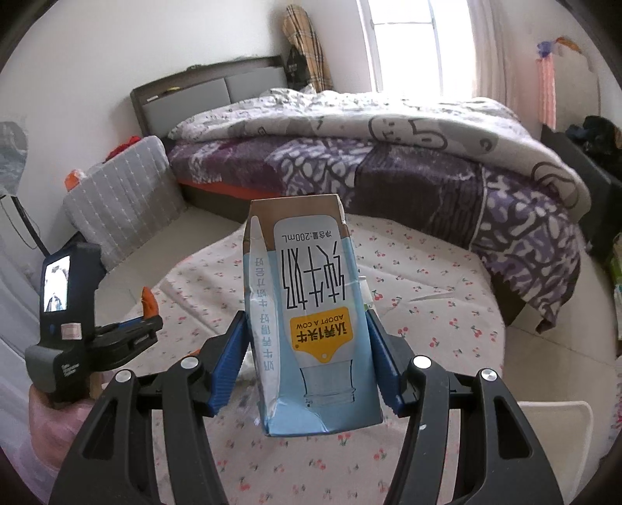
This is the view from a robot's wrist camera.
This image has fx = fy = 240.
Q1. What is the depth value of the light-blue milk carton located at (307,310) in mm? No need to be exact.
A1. 101 millimeters

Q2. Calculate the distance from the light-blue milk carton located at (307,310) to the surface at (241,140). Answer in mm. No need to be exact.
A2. 956 millimeters

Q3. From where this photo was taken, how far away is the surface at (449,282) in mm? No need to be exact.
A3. 319 millimeters

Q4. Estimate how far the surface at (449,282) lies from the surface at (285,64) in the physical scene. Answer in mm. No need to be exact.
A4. 2553 millimeters

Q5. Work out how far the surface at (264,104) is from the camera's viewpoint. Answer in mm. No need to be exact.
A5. 1537 millimeters

